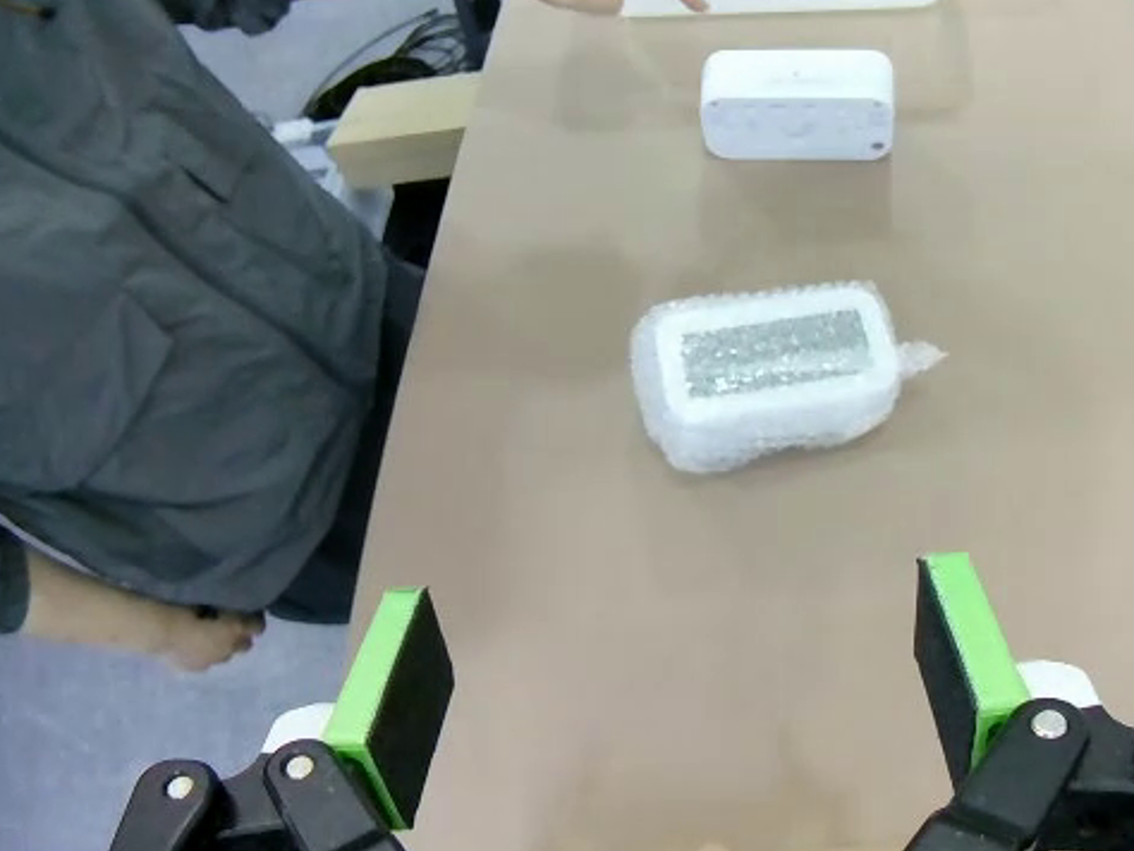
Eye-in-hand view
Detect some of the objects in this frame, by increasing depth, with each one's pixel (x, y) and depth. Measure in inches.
- bubble wrapped package: [723, 383]; 19.0 in
- white power strip box: [754, 103]; 22.8 in

